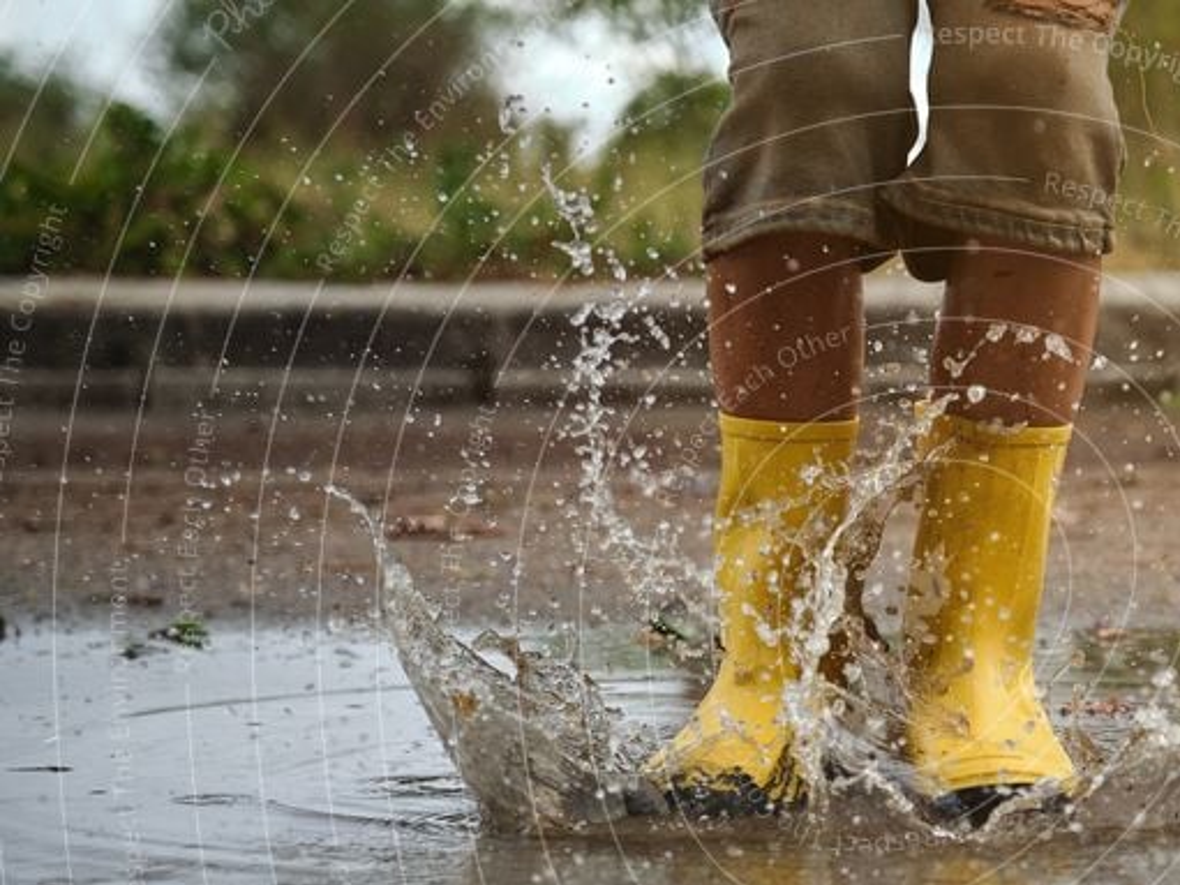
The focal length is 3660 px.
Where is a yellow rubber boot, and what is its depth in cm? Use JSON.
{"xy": [980, 615], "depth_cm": 207.9}
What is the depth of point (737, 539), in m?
2.07
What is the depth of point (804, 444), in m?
2.06
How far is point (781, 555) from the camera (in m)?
2.06
